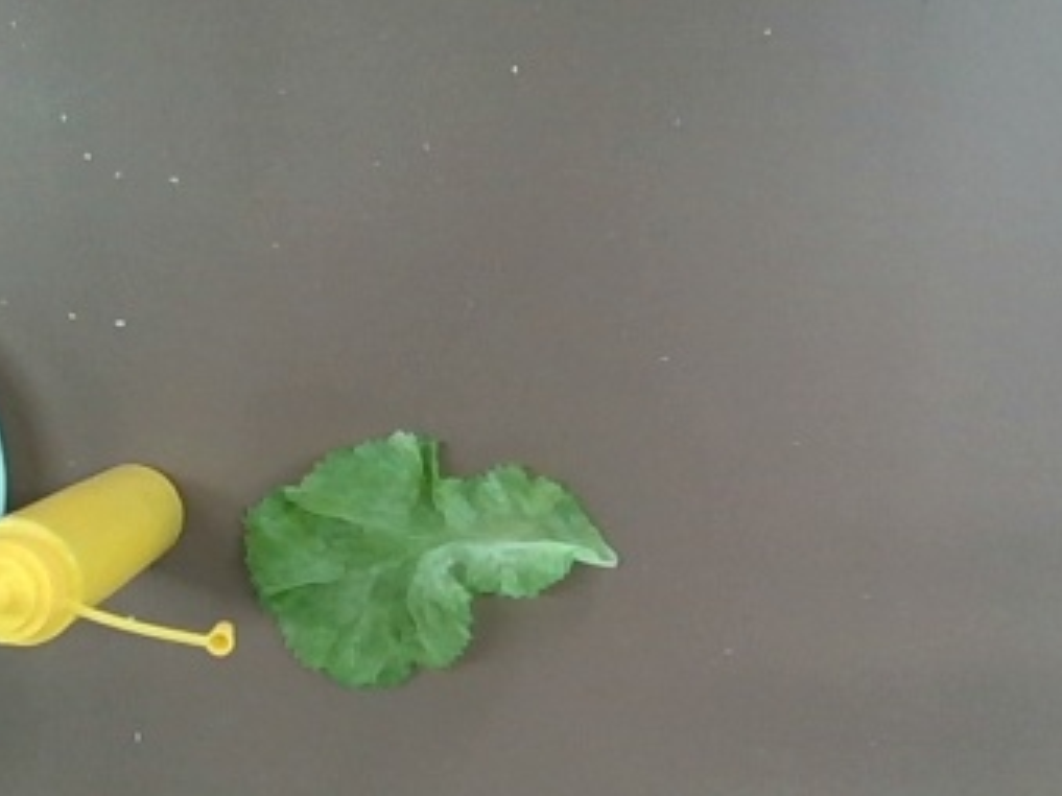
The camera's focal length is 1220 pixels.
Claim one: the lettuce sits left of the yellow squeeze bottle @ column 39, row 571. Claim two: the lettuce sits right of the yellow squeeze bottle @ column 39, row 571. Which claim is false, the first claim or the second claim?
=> the first claim
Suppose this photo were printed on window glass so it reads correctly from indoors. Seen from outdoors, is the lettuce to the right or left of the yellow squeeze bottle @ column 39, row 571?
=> left
